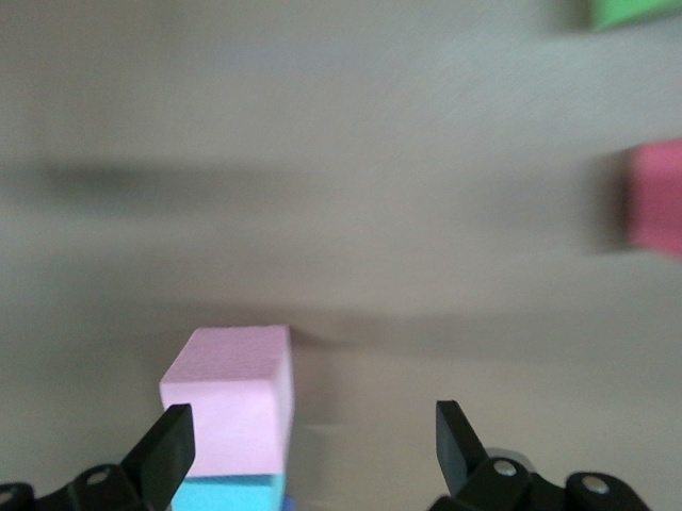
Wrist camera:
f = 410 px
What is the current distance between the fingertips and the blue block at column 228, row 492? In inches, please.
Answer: I'd put it at 3.8 in.
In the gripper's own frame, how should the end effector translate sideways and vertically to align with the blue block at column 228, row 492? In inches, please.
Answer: You'd move 1.9 in to the left and 2.7 in down.
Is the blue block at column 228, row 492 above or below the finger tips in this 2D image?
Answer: In the 2D image, the blue block at column 228, row 492 is below the finger tips.
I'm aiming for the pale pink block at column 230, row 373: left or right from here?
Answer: Left.
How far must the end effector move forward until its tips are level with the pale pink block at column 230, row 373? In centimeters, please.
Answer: 4.2 cm from the fingertips.
